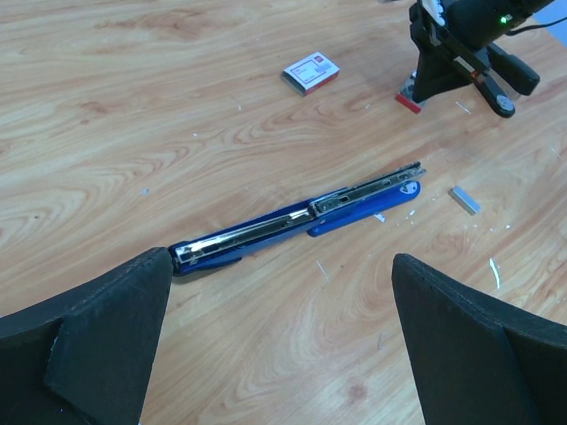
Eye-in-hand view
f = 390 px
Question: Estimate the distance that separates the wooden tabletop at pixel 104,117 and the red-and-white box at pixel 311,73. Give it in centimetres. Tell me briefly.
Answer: roughly 24.2 centimeters

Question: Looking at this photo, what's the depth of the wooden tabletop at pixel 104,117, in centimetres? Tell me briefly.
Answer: It's roughly 37.5 centimeters from the lens.

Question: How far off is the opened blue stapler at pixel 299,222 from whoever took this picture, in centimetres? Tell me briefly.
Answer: That's 35.4 centimeters.

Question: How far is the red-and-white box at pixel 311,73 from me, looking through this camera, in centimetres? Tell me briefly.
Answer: Around 47.3 centimeters.

